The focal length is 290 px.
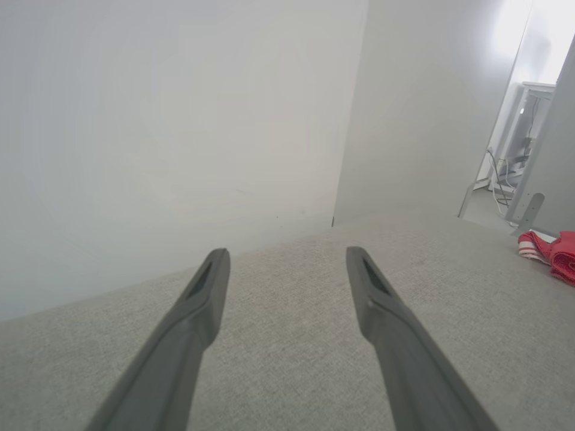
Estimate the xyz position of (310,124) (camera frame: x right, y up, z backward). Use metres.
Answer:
(0.043, 0.171, -0.543)

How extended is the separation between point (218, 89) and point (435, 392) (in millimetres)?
434

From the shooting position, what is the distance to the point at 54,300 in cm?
37.8

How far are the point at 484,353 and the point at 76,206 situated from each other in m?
0.446

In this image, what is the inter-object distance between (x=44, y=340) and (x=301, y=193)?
1.494 ft

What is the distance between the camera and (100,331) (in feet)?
0.737

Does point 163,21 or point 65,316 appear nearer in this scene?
point 65,316

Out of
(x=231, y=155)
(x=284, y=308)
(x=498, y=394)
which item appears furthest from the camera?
(x=231, y=155)

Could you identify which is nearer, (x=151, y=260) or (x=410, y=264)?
(x=410, y=264)

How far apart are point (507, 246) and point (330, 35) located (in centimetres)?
43.3

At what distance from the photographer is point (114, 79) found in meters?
0.333

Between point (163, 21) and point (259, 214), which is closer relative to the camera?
point (163, 21)

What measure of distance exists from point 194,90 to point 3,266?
311 mm

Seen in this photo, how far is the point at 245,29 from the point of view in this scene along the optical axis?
1.306ft

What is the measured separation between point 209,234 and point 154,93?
0.756ft

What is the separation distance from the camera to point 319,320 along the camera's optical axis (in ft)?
0.785

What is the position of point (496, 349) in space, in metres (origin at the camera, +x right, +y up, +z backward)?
(0.161, -0.104, -0.221)

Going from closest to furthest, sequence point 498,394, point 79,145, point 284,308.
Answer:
point 498,394 < point 284,308 < point 79,145

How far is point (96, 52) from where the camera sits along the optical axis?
0.310 metres

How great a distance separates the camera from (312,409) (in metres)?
0.172

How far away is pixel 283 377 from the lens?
19.0 cm

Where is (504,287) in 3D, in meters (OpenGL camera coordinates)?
(0.224, -0.074, -0.297)

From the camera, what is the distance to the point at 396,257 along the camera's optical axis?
34.1cm
